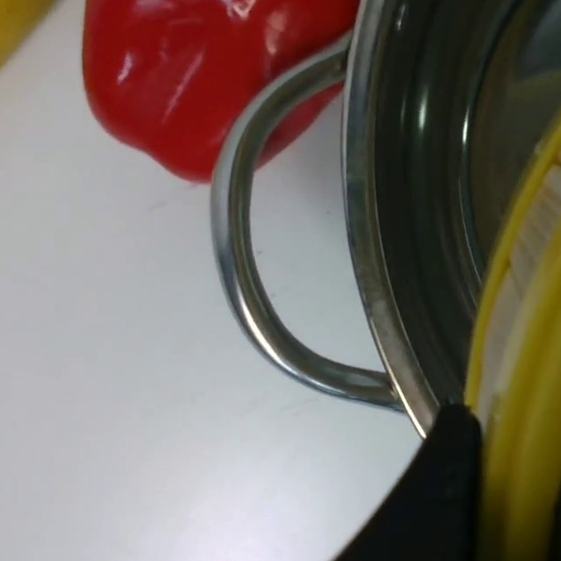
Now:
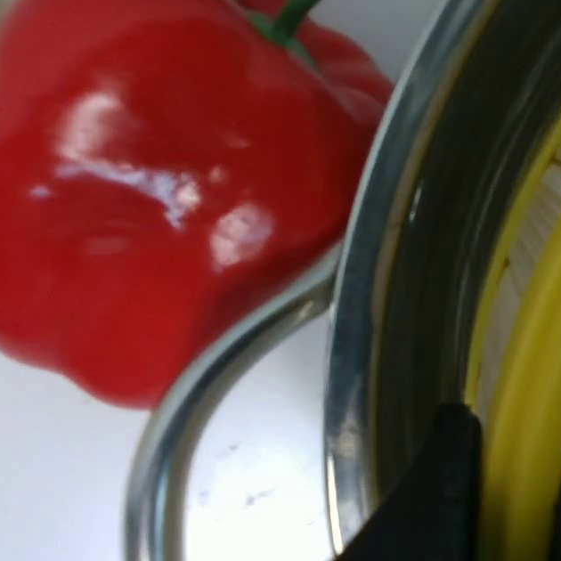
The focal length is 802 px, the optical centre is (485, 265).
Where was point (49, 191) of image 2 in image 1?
out of view
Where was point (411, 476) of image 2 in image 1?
on the gripper
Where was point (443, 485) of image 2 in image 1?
on the gripper
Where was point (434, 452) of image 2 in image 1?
on the gripper
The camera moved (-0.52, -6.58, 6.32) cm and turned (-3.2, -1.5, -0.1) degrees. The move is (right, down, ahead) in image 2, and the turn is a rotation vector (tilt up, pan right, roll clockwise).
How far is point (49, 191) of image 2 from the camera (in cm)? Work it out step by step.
Match in image 1: out of view, so can't triangulate
Estimated depth ≈ 12.9 cm
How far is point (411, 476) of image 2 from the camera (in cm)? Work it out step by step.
Match in image 1: it moves with the camera, so can't triangulate
Estimated depth ≈ 9.4 cm
